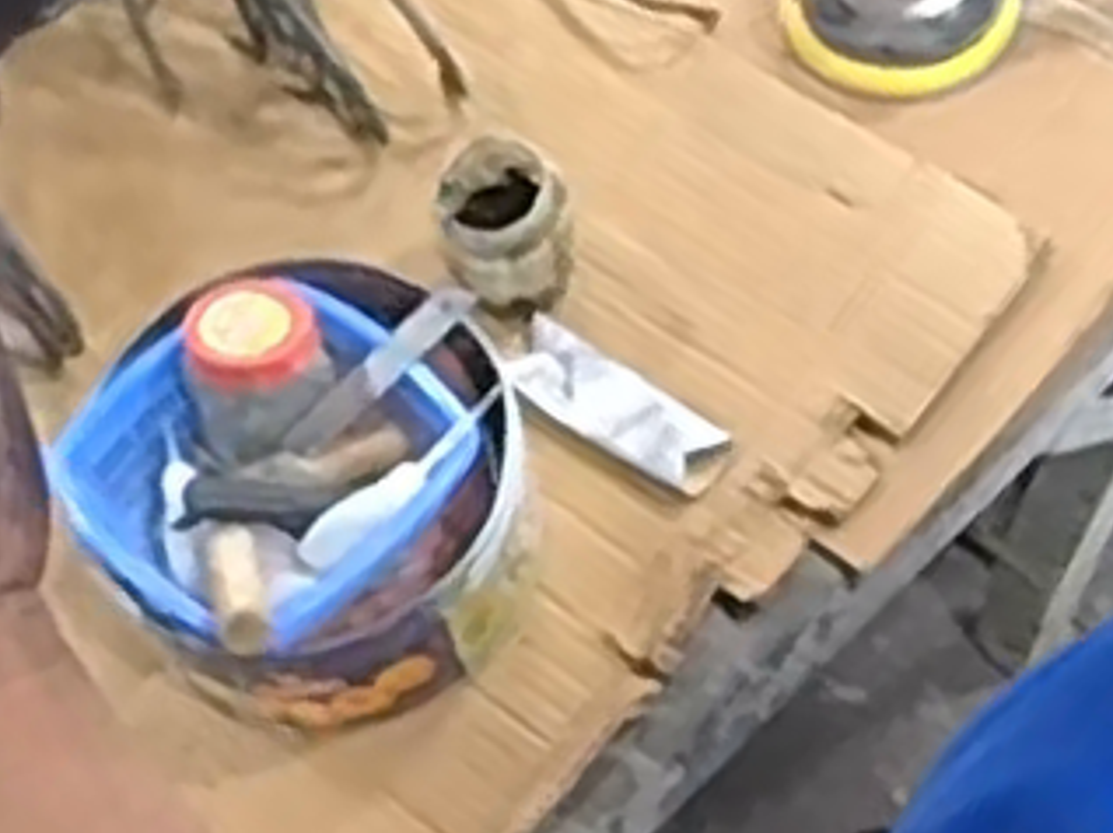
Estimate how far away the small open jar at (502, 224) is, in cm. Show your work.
Edge pixels: (500, 135), (500, 314)
Actual size ≈ 8.3 cm
Apparent size = 314 - 135 = 179 px
Focal length ≈ 1940 px
Distance = focal length · actual size / apparent size = 1940 · 8.3 / 179 = 90.0 cm
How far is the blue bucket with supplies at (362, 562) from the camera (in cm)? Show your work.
Edge pixels: (49, 482), (527, 482)
Actual size ≈ 20.6 cm
Apparent size = 527 - 49 = 478 px
Distance = focal length · actual size / apparent size = 1940 · 20.6 / 478 = 83.6 cm
